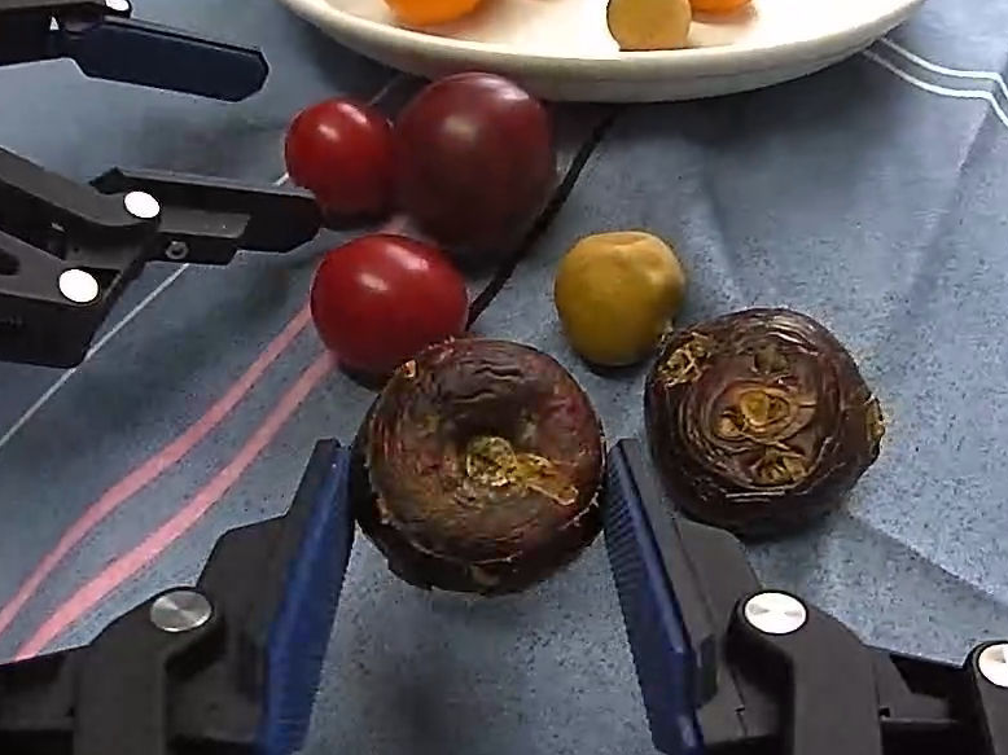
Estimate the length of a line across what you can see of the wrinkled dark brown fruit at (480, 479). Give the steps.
Physical span: about 4.0 cm
Endpoints: (467, 592), (497, 339)
Span in the image = sqrt((497 - 467)^2 + (592 - 339)^2) = 255 px
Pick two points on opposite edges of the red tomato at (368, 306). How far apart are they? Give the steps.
Physical span: about 3.2 cm
Endpoints: (319, 335), (449, 260)
Span in the image = sqrt((449 - 319)^2 + (335 - 260)^2) = 150 px
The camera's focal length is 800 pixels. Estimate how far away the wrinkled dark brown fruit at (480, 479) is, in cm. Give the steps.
Distance = focal length * physical span / span in the image = 800 * 4.0 / 255 = 12.5 cm
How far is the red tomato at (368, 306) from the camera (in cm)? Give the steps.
Distance = focal length * physical span / span in the image = 800 * 3.2 / 150 = 17.1 cm
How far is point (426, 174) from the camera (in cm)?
17.7
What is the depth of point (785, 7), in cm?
24.4
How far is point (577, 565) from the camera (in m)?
0.141
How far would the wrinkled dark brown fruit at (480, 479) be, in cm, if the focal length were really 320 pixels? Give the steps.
Distance = focal length * physical span / span in the image = 320 * 4.0 / 255 = 5.0 cm
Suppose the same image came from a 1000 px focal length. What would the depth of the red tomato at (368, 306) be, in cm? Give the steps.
Distance = focal length * physical span / span in the image = 1000 * 3.2 / 150 = 21.3 cm
